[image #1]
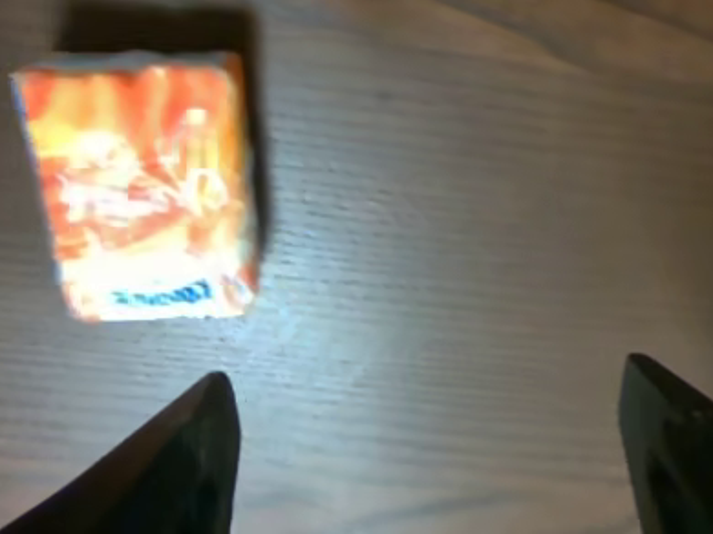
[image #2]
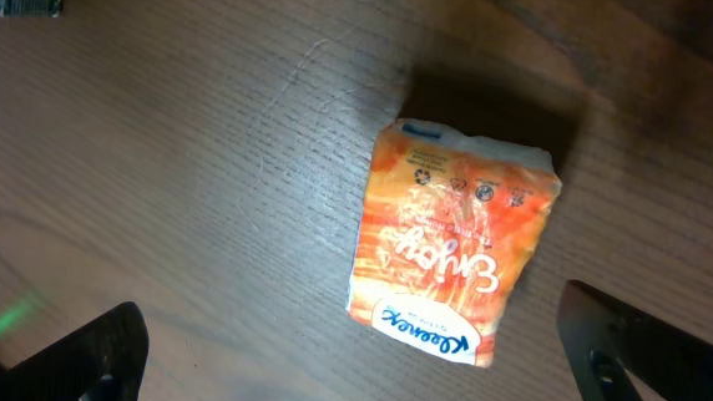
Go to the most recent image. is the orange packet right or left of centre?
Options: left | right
right
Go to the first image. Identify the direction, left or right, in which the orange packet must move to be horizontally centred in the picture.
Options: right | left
right
